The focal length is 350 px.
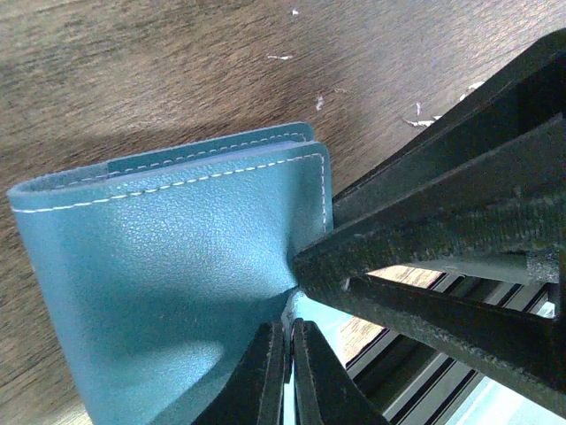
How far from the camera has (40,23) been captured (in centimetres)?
6.8

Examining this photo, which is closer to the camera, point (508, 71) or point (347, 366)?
point (508, 71)

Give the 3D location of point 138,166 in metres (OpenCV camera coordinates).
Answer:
(-0.035, -0.012, 0.082)

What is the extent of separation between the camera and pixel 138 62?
0.08m

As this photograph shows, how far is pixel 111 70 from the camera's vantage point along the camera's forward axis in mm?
77

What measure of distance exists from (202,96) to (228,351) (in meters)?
0.07

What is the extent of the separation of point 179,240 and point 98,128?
32mm

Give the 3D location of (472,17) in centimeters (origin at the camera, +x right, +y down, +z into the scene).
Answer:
(7.5, -8.0, 13.8)

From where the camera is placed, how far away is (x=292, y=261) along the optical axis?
0.10 m

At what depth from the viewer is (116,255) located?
0.07 meters

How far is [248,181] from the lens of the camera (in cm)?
8.4

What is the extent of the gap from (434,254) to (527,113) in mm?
42

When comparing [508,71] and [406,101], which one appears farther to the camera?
[406,101]

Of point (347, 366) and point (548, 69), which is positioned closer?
point (548, 69)

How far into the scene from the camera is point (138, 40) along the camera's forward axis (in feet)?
0.26

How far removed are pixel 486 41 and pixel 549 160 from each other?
0.13 metres

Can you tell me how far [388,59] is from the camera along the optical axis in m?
0.12

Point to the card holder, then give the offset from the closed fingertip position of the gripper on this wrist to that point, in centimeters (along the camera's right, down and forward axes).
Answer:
(178, 266), offset (-2.5, -2.3, -1.8)
